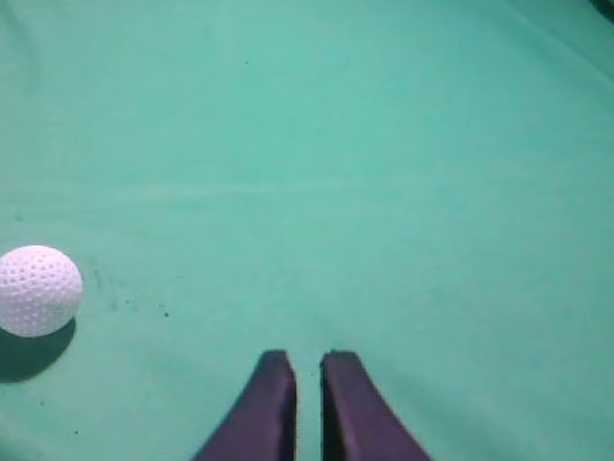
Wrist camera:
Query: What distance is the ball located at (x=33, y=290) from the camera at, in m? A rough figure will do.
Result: Around 0.30m.
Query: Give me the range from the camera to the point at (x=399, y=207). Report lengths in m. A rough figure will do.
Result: Around 0.37m.
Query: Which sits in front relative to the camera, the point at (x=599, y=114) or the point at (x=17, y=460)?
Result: The point at (x=17, y=460).
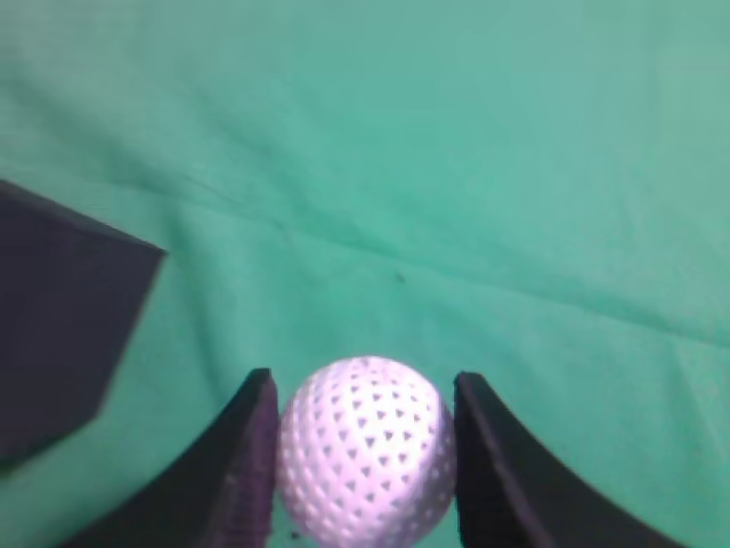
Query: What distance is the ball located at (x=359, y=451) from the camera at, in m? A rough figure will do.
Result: Around 0.10m.
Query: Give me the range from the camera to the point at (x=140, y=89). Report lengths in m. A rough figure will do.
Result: Around 0.25m.
